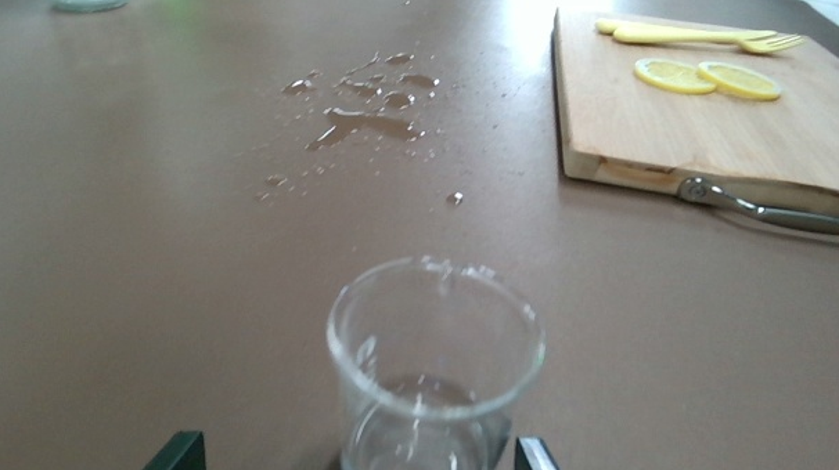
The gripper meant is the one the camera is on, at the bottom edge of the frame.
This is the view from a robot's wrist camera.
The axial distance from the jaws to the cup at (438, 347) is 3 cm.
I need to move sideways to line up with the wooden cutting board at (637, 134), and the move is 15 cm right.
Pointing the TCP at the wooden cutting board means moving it in the image up.
